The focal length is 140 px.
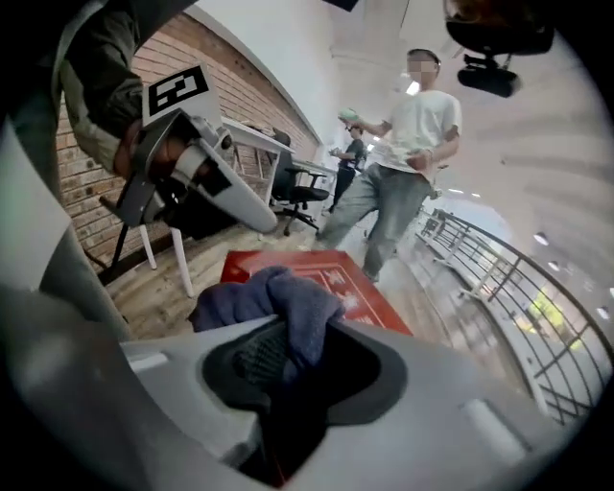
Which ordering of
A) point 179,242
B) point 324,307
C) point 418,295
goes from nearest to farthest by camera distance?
point 324,307 → point 179,242 → point 418,295

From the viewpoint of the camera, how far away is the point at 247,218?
11.6 centimetres

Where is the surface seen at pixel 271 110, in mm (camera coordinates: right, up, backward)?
(-396, 1429, -1208)

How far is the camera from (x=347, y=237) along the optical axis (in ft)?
6.32

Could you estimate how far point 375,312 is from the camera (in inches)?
5.75

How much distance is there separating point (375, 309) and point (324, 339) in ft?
0.32

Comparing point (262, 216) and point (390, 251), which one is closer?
point (262, 216)

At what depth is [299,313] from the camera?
8.9cm

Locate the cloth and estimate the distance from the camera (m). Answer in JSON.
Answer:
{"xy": [272, 297], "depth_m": 0.101}

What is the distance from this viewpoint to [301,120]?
76.08 inches

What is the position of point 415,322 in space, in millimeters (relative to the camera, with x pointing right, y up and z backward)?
(812, -598, -859)

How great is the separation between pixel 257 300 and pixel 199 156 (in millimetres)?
120

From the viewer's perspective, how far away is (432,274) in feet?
5.60

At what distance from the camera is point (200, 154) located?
0.09 metres

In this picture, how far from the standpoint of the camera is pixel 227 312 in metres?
0.10

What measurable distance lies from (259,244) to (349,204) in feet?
2.57

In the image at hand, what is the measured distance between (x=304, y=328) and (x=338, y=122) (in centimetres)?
464.5

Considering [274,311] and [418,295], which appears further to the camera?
[418,295]
